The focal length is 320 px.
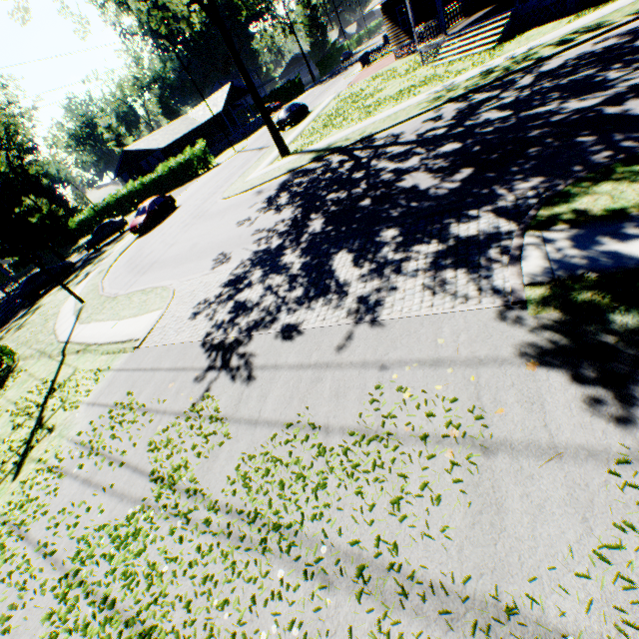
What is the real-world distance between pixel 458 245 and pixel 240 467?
5445mm

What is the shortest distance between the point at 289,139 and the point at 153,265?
16.2 metres

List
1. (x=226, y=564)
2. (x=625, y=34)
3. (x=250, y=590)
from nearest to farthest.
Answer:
(x=250, y=590) < (x=226, y=564) < (x=625, y=34)

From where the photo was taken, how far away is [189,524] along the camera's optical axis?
177 inches

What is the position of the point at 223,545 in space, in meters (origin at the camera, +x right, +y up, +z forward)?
(-1.22, -2.86, 4.04)

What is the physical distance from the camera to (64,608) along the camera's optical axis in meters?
4.46

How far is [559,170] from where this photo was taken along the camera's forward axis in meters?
6.37

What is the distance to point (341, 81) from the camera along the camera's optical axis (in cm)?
4150

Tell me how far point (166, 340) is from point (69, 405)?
3.29 metres

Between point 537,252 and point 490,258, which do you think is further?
point 490,258

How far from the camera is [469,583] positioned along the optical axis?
2.77 meters

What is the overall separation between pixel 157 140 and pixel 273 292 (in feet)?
162

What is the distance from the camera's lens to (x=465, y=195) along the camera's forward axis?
7.33m

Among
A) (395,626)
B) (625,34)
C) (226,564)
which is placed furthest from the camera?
(625,34)

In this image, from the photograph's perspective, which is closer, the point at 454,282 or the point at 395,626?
the point at 395,626

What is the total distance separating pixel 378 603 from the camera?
296cm

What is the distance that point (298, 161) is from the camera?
18.1 meters

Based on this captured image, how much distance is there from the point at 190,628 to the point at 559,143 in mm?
10559

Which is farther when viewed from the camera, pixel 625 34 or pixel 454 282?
pixel 625 34

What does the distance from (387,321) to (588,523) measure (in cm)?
350

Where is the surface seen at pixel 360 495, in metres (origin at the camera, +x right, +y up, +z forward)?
(0.47, -2.01, 3.65)

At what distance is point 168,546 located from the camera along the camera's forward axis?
440 centimetres

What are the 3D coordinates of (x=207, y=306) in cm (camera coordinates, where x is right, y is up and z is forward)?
(-335, 40, 953)
